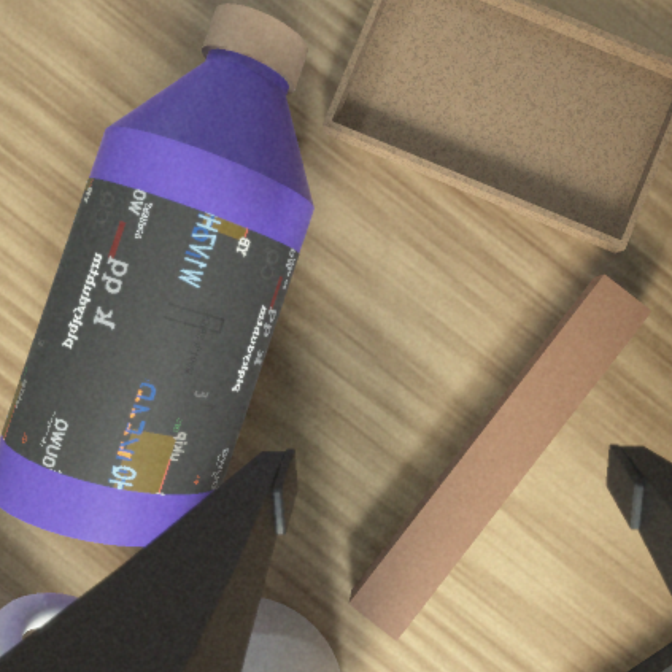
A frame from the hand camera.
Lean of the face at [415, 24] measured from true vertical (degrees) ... 90
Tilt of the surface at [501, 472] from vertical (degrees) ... 90
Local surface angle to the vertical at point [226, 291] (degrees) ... 47
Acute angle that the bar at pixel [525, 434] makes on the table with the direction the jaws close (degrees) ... 51
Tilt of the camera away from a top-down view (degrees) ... 6
